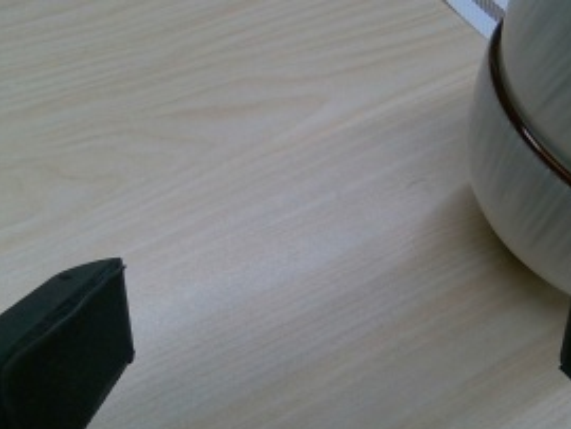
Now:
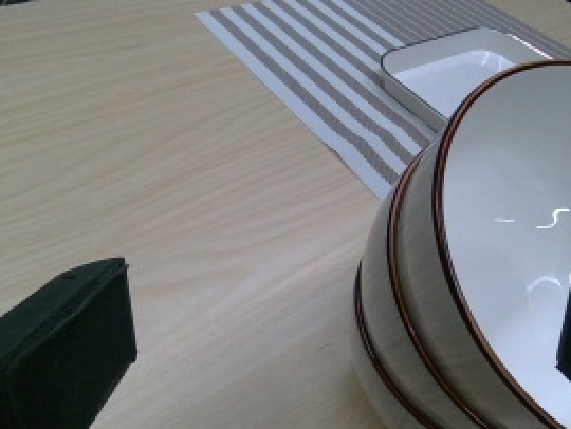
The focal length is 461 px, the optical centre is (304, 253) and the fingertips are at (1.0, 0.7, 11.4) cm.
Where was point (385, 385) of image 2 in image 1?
[540, 161]
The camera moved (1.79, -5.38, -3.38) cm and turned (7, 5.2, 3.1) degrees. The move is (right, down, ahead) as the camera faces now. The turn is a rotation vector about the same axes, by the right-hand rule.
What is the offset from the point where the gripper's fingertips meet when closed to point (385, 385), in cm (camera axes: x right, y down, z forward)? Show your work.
Match in image 1: (540, 161)
Lens distortion: small
Corrected for the turn = (540, 161) rotated by (-7, -5.2, -3.1) degrees = (482, 210)
Parallax in y = 210 - 385 = -175 px
Pixels from centre = 210 - 253 = -43 px
Depth = (focal length * move down - pixels from centre * move ahead) / parallax = (461 * (-5.38) - (-43) * (-3.38)) / (-175) = (-2480.18 - 145.34) / (-175) = -2625.52 / (-175) = 15.0 cm
Right of the camera = (x - centre x) * depth / focal length = (385 - 304) * 15.0 / 461 = 2.6 cm
Down from the camera = (y - centre y) * depth / focal length = (385 - 253) * 15.0 / 461 = 4.3 cm
Offset = (right, down, depth) - fingertips = (2.6, 4.3, 15.0) - (1.0, 0.7, 11.4) = (1.6, 3.6, 3.6) cm
Is that point where the fingertips would close? no
